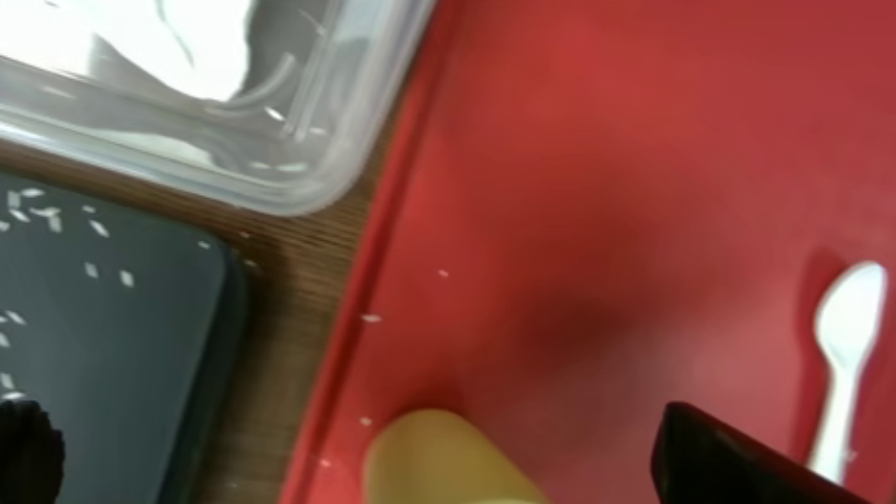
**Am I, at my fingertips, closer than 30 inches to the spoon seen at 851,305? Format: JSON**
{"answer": true}

